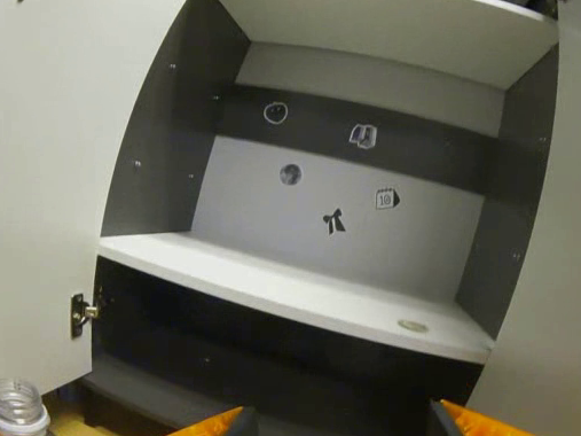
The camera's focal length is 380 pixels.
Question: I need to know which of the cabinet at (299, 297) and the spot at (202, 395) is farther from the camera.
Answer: the spot at (202, 395)

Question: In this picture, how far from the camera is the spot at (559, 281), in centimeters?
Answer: about 25 cm

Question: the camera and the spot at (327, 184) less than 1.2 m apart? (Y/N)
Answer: Y

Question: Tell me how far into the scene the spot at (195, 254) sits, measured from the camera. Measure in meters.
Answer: about 0.49 m

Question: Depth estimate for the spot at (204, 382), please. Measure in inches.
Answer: about 20 in

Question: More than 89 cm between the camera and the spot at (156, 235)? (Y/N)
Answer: N

